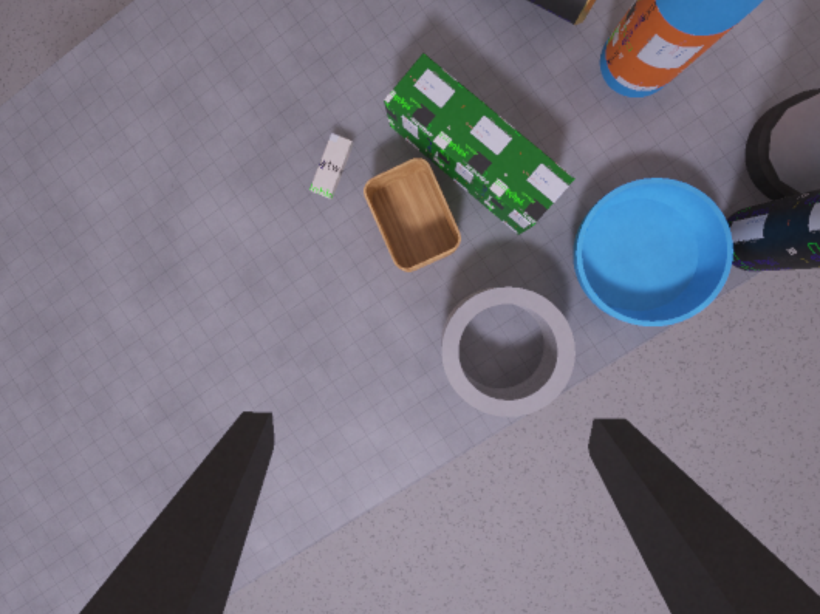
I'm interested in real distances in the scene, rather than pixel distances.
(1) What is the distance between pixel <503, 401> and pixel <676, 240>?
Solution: about 20.1 centimeters
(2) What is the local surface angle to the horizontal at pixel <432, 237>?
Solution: about 0°
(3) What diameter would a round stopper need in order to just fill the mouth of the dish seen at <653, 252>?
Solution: about 10.9 centimeters
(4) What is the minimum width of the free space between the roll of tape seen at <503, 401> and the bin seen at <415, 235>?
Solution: about 3.9 centimeters
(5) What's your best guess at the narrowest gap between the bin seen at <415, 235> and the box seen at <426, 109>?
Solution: about 1.0 centimeters
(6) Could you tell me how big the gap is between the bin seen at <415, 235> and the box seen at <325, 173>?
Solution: about 3.1 centimeters
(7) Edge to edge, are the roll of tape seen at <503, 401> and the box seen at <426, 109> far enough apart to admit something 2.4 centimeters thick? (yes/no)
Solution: yes
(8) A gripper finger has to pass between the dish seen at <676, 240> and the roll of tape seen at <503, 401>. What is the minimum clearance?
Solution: about 2.9 centimeters
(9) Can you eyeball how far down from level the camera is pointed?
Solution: about 87°
